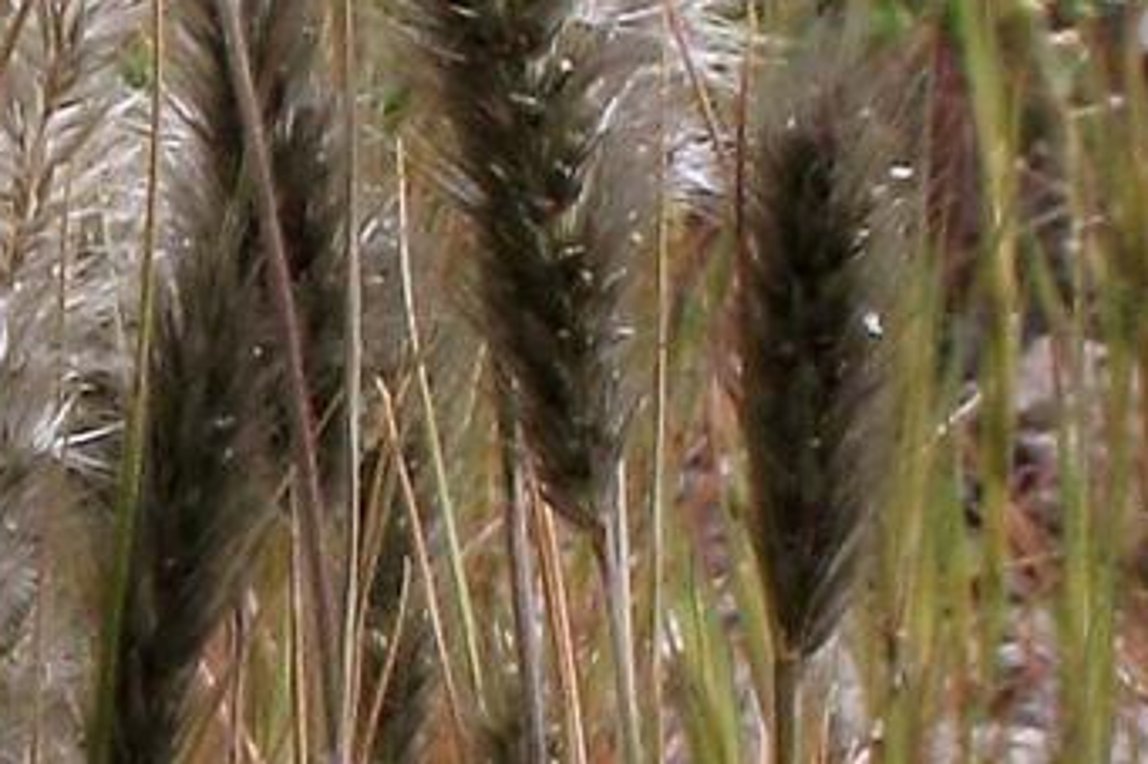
**Question:** How far into the scene is the surface at (557, 348), counting from the camera?
**Answer:** 55.0 centimeters

**Question:** How far into the scene is the feathery seed head seen at (816, 338), counting from the camera?
**Answer:** 56.3 centimeters

**Question:** How far into the scene is the surface at (802, 183), counting from the camera?
**Answer:** 56.0 centimeters

**Question:** How far into the scene is the surface at (122, 163), counting from the camera?
**Answer:** 59.7 centimeters

**Question:** How far into the scene is the surface at (772, 459), counting from the camera?
**Answer:** 56.2 centimeters

**Question:** Estimate, in the real 3D scene, the distance from the surface at (557, 348) to the feathery seed head seen at (816, 338).
**Answer:** 2.9 centimeters

**Question:** How much distance lies between the surface at (772, 459) and the surface at (802, 183), point to point?
**Answer:** 2.7 centimeters

